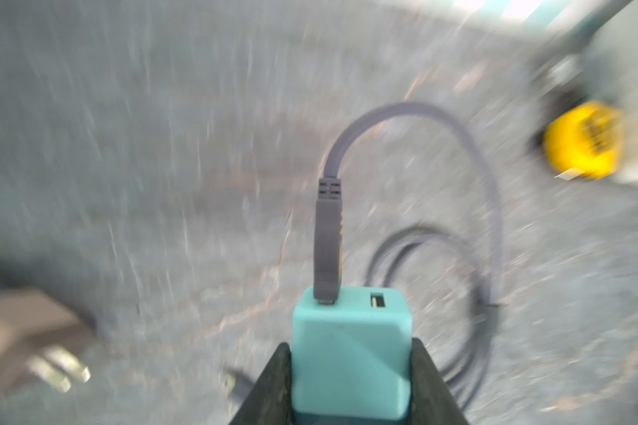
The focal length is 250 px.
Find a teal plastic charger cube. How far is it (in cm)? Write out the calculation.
Pixel: (351, 348)
Opposite edges: (292, 365), (410, 368)
Size in the image = sqrt((410 - 292)**2 + (368 - 365)**2) = 118 px
Actual size ~ 3.8 cm
Distance = focal length * actual size / size in the image = 250 * 3.8 / 118 = 8.1 cm
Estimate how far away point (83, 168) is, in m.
0.18
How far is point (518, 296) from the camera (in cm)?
22.2
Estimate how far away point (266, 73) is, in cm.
21.4
